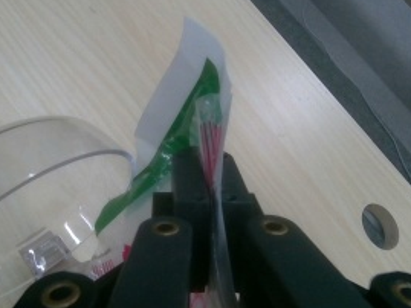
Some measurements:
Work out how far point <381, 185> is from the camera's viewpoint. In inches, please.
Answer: Depth: 15.8 inches.
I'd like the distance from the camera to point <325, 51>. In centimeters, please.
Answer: About 151.9 centimeters.
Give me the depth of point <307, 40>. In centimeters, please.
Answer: 149.6 centimeters from the camera.
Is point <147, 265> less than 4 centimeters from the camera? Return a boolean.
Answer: false
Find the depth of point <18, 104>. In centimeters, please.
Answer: Around 25.6 centimeters.
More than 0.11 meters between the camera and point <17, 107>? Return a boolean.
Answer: true
